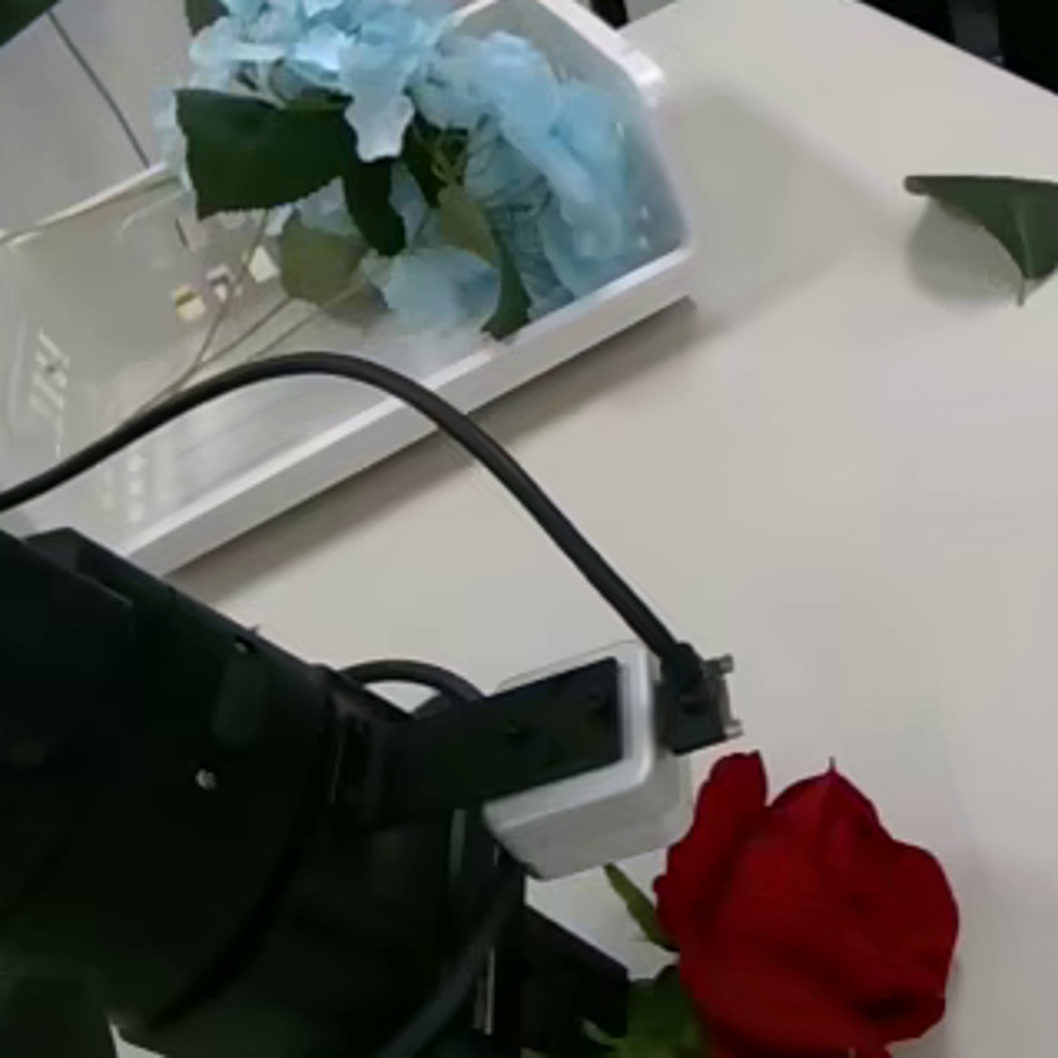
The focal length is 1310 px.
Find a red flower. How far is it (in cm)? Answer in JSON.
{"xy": [797, 946], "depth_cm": 31.1}
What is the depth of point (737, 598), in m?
0.492
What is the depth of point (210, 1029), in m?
0.271
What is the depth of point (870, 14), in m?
0.874
